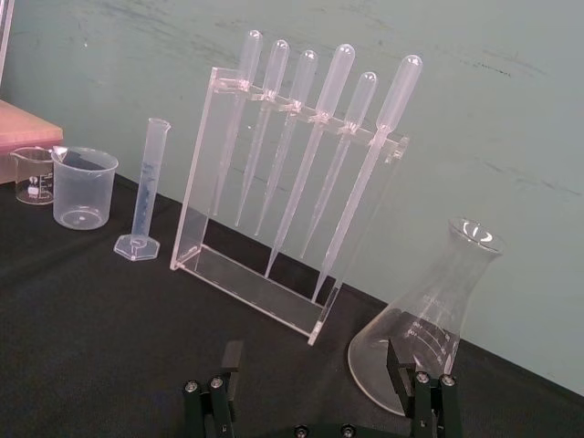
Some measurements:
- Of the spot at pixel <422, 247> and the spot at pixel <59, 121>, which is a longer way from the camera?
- the spot at pixel <59, 121>
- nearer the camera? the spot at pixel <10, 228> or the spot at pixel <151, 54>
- the spot at pixel <10, 228>
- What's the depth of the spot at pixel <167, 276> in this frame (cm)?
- approximately 33.7 cm
